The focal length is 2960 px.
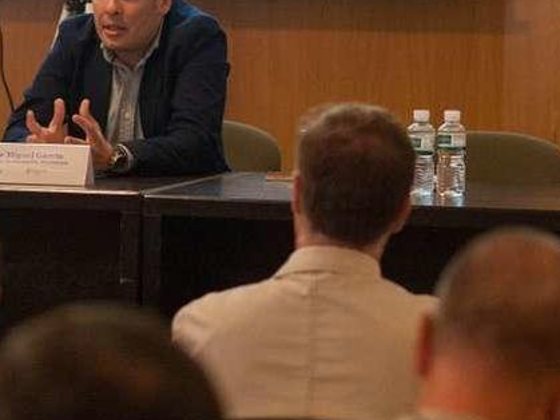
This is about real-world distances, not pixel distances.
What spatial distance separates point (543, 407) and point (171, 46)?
16.3 feet

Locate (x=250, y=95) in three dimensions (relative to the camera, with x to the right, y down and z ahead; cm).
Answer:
(-11, -41, 1073)

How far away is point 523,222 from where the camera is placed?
5.63m

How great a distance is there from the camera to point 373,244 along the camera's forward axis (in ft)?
13.5

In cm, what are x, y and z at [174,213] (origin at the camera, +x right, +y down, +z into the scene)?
(-21, 1, 579)

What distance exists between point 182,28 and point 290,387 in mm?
3809

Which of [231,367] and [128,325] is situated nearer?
[128,325]

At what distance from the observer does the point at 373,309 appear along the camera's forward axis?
377 cm

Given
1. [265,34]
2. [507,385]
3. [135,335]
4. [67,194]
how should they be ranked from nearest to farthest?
[135,335] < [507,385] < [67,194] < [265,34]

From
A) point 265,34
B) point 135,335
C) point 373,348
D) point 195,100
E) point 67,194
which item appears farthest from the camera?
point 265,34

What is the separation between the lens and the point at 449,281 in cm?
259

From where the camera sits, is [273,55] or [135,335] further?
[273,55]

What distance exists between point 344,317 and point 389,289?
0.11m

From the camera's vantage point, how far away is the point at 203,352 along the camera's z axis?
3.83 metres

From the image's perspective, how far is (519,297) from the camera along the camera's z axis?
98.9 inches

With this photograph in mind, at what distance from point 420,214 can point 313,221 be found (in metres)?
1.56

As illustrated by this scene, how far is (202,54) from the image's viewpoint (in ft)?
24.2

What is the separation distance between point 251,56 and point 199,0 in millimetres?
280

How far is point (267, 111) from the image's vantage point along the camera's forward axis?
1074 centimetres

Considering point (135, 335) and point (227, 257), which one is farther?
point (227, 257)

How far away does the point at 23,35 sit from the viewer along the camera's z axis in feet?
35.7

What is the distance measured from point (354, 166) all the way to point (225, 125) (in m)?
4.31

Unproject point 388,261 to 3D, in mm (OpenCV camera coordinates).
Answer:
(224, 106, 6123)
